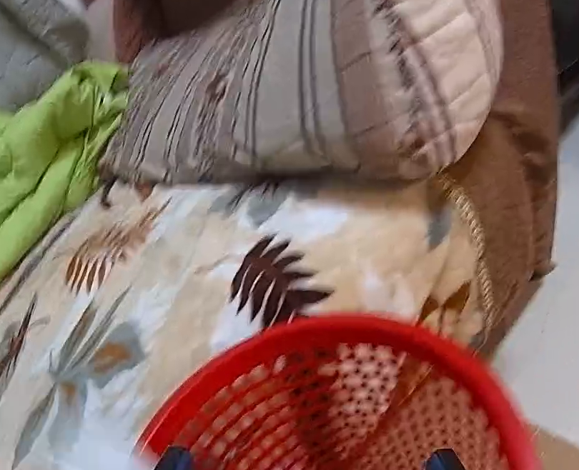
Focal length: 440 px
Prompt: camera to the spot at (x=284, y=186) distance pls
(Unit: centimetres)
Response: about 39.6 centimetres

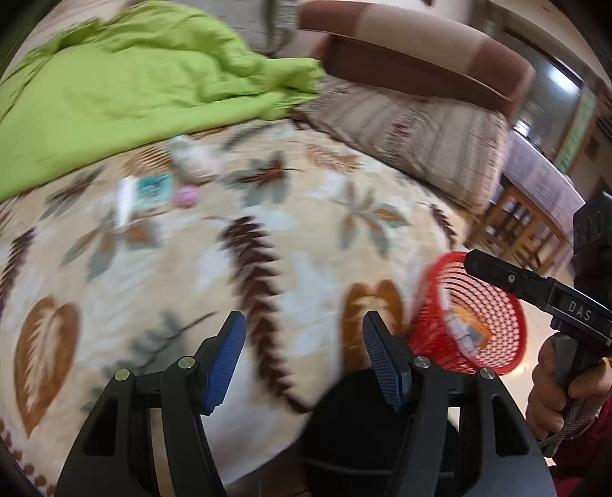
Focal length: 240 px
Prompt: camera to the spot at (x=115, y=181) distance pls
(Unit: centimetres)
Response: about 29.4 centimetres

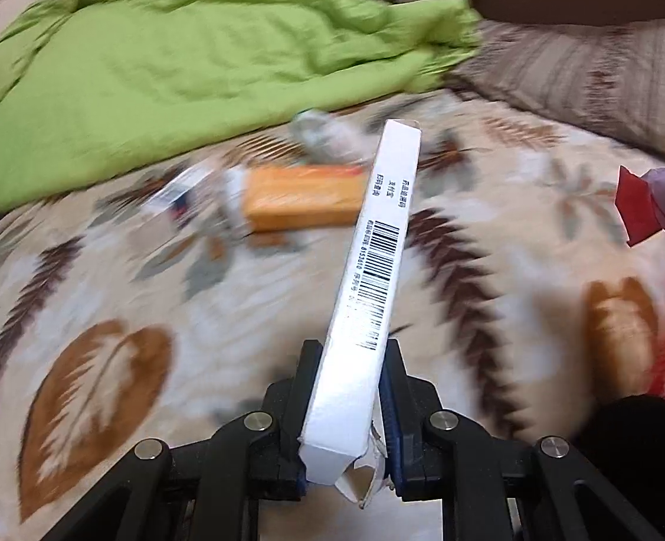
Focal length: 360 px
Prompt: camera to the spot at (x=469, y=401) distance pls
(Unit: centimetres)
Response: about 17.7 centimetres

